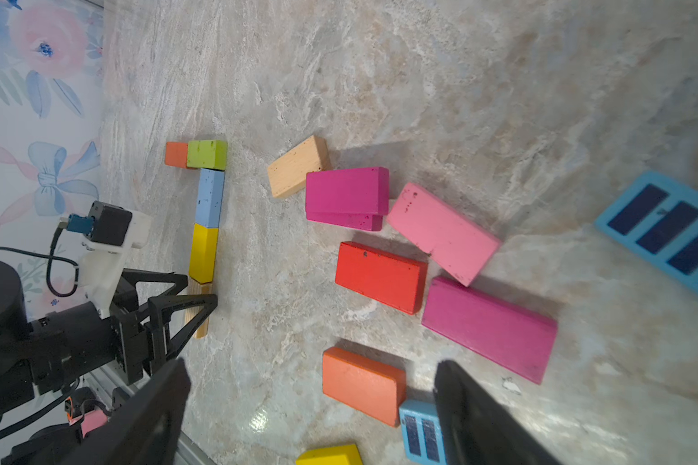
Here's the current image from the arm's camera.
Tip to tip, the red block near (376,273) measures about 62 millimetres.
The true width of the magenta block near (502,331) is 30 millimetres.
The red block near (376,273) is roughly 32 millimetres across.
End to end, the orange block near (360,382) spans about 61 millimetres.
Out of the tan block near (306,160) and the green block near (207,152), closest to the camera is the tan block.
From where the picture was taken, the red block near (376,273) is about 206 millimetres away.
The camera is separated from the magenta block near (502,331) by 159 millimetres.
